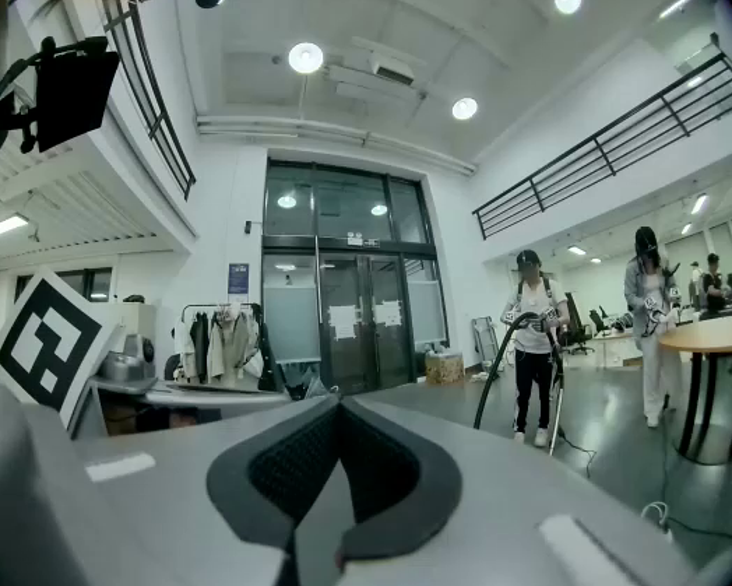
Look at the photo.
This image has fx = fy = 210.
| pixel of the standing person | (x=528, y=347) |
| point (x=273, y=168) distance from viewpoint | 348 centimetres |
